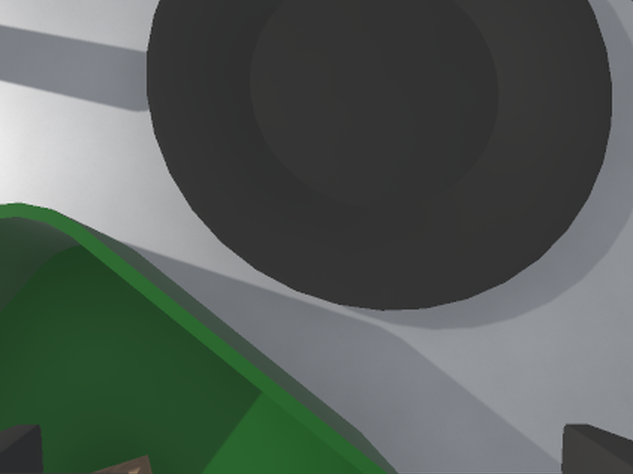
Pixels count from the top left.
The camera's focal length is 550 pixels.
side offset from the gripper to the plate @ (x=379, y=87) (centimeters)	right 3.8
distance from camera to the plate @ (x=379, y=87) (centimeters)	23.3
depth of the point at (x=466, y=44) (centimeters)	23.9
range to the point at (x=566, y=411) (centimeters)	21.9
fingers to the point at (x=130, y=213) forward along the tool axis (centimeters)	12.3
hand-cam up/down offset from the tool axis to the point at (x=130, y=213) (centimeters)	up 2.7
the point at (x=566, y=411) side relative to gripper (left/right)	right
